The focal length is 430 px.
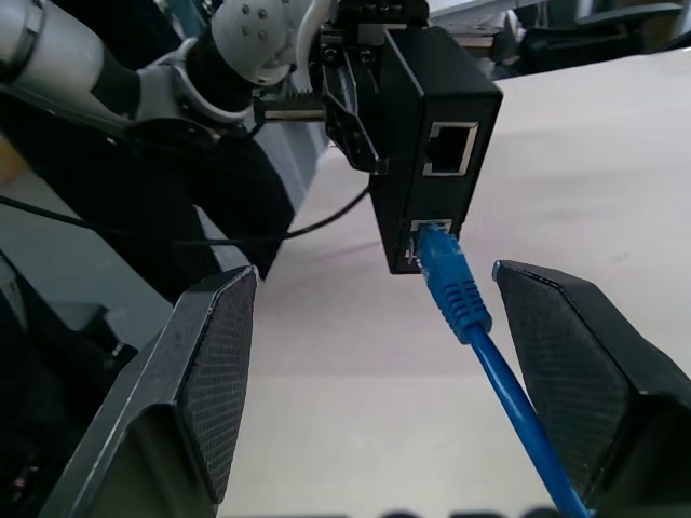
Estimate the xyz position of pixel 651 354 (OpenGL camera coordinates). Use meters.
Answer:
(0.046, -0.014, -0.062)

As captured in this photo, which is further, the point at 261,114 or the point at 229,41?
the point at 229,41

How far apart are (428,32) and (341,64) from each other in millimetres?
43

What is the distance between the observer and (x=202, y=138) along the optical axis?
326 millimetres

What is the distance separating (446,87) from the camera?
0.338 feet

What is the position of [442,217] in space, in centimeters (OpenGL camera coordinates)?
(3.1, 1.2, -12.7)

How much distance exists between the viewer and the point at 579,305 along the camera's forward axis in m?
0.071

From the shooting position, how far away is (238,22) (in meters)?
0.249

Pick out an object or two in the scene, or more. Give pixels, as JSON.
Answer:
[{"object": "blue Ethernet cable", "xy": [459, 294]}]

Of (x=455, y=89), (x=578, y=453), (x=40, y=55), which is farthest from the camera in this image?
(x=40, y=55)

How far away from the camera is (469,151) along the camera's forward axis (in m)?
0.111

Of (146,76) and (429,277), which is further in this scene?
(146,76)

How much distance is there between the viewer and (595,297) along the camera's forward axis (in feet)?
0.239

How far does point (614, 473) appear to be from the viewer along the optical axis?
63 millimetres

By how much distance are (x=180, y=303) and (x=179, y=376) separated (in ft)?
0.062

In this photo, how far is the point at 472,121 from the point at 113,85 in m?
0.285

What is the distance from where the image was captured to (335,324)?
280 millimetres

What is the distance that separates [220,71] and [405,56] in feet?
0.664
